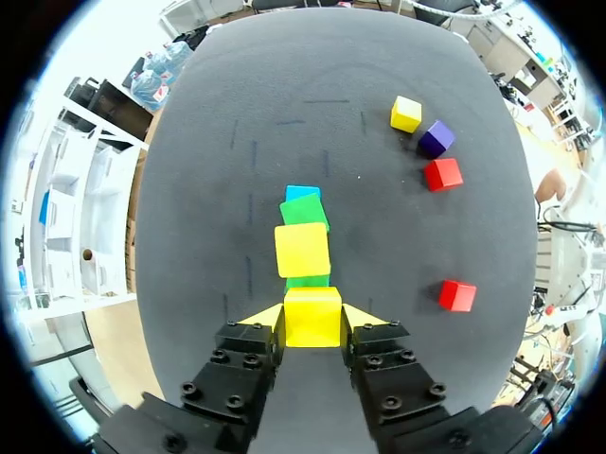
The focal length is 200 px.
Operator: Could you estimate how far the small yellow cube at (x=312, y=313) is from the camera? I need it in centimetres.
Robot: 9.9 cm.
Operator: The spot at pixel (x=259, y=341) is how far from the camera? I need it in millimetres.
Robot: 65 mm.
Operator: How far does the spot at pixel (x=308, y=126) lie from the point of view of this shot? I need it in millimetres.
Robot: 215 mm.
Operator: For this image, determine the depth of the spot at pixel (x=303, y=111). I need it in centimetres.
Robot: 21.7 cm.
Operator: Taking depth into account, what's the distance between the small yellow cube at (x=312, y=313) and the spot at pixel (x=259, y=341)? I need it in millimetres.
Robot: 40 mm.
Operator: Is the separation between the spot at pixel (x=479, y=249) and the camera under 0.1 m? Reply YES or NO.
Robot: NO.
